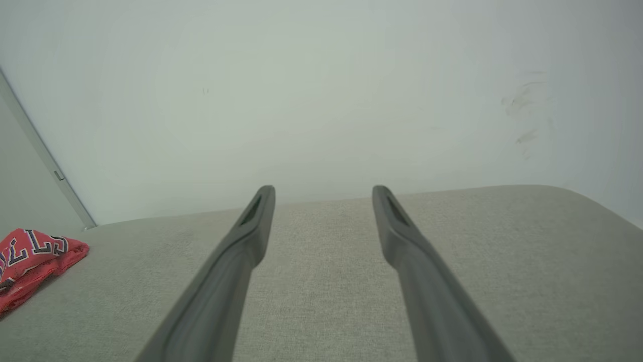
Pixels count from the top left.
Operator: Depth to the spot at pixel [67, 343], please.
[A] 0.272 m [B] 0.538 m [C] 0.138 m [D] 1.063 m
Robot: [A] 0.272 m
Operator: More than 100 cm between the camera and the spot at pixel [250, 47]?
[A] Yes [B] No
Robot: [B] No
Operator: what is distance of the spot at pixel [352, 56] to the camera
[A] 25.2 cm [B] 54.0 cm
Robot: [B] 54.0 cm
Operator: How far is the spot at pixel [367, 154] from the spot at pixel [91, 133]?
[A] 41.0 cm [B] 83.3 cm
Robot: [B] 83.3 cm
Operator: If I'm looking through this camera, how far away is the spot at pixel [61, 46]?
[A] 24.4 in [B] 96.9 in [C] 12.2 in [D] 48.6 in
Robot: [A] 24.4 in
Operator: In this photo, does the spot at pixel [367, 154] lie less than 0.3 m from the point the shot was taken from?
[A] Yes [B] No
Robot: [B] No
